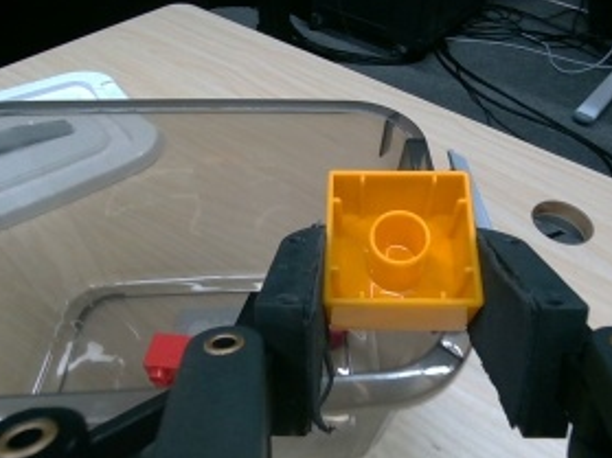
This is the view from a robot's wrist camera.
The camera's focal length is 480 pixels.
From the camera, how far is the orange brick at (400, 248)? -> 0.109 metres
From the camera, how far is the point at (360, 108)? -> 0.253 metres
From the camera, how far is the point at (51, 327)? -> 0.315 metres
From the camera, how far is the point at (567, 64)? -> 1.793 metres
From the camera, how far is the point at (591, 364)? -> 0.063 metres
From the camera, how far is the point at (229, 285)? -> 0.328 metres
